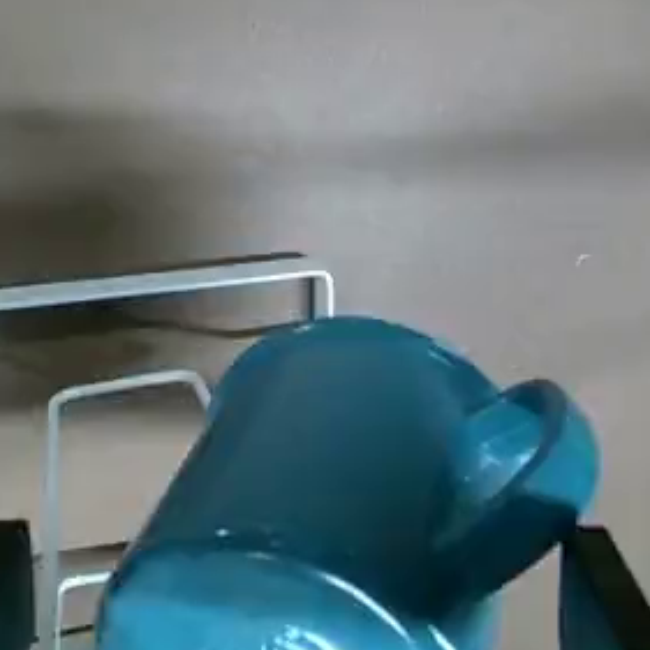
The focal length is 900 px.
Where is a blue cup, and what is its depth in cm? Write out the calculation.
Position in the image: (294, 616)
Edges: (166, 493), (490, 640)
Size in the image = √((490 − 166)² + (640 − 493)²) = 356 px
Physical size ≈ 5.8 cm
Depth = focal length × physical size ÷ size in the image = 900 × 5.8 ÷ 356 = 14.7 cm
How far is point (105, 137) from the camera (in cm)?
25.7
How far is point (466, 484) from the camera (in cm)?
15.0
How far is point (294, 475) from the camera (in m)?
0.146
